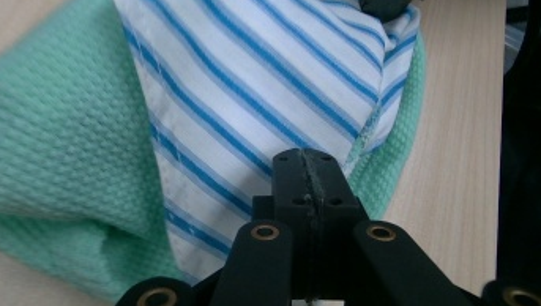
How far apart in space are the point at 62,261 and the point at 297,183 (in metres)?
0.07

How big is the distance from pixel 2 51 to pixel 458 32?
0.696 feet

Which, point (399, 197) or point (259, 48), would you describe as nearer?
point (259, 48)

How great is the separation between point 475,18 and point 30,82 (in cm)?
21.9

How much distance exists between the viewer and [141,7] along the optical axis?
3.93 inches

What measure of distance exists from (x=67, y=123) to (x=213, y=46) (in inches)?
1.81

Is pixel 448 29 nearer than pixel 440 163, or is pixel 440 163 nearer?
pixel 440 163

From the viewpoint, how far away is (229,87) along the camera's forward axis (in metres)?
0.09

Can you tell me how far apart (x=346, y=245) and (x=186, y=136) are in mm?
47

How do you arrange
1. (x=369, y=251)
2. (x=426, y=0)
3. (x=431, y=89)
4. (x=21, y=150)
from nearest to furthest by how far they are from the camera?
1. (x=369, y=251)
2. (x=21, y=150)
3. (x=431, y=89)
4. (x=426, y=0)

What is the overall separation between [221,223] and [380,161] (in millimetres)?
76

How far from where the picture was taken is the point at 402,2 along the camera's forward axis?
0.13m

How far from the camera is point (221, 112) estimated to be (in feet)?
0.30

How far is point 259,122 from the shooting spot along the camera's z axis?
95 mm

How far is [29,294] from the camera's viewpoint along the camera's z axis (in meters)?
0.10

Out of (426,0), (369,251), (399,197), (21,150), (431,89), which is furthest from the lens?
(426,0)

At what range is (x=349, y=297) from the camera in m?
0.08

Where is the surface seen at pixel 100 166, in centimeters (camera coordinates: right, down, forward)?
(-4.9, 0.4, 9.9)

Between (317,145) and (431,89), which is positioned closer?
(317,145)

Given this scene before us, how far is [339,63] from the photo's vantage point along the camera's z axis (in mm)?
99

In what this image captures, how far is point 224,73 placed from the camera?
0.301 ft

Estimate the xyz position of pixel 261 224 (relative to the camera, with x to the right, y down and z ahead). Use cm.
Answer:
(-0.2, 1.5, 7.3)

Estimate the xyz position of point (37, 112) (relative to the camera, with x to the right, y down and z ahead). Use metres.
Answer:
(-0.062, -0.011, 0.090)
